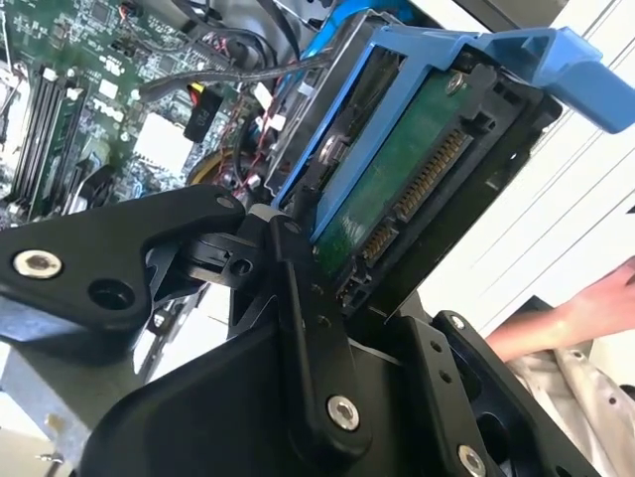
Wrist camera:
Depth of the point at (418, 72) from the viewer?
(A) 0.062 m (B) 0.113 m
B
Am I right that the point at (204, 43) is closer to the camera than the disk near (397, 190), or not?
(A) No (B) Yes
A
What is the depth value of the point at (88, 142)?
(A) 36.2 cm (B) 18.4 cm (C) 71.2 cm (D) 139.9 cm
A
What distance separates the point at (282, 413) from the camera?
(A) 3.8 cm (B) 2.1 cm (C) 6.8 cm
C
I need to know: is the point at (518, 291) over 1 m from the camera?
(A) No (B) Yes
A
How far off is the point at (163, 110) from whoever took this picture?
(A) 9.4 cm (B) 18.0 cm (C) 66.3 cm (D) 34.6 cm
D
